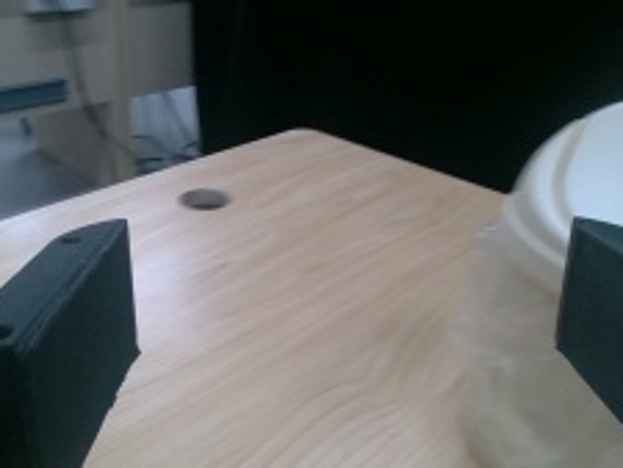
Question: Is the spot at (67, 164) more than 5 m from where the picture was taken?
Answer: no

Question: How far is the spot at (422, 90) from the spot at (610, 342), in metres? Just the number.
Answer: 1.31

Question: I need to know which of the spot at (220, 62) and the spot at (300, 441) is farther from the camera.
Answer: spot at (220, 62)

Question: Need depth of the spot at (15, 153) from the camera. Use metres. Just the number.
Answer: 2.06

